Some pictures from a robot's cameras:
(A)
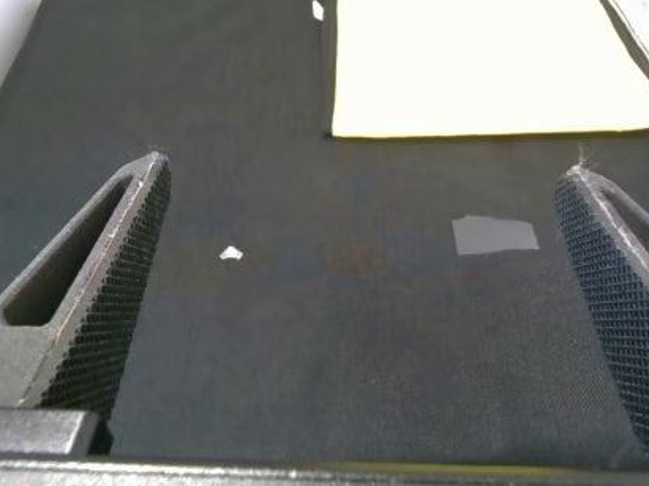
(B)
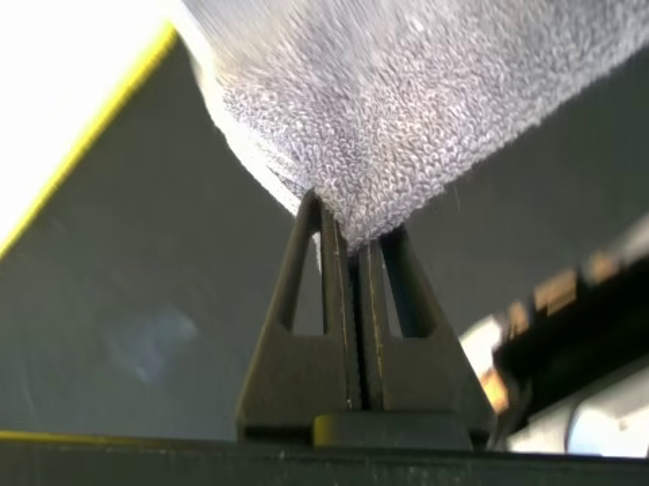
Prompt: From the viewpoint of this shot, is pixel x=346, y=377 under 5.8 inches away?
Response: Yes

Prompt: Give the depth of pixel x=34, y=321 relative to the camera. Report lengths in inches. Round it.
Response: 10

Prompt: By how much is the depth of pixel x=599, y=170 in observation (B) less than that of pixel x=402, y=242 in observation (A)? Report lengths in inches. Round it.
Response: 8

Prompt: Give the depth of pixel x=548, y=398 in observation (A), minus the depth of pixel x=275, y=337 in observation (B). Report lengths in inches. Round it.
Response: 10

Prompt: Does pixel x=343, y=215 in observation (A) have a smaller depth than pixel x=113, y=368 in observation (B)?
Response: No

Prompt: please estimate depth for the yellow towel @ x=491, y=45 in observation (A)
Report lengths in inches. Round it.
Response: 22

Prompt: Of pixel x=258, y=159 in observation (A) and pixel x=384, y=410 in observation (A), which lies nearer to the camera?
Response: pixel x=384, y=410 in observation (A)

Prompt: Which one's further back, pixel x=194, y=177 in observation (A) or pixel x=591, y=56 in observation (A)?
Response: pixel x=591, y=56 in observation (A)

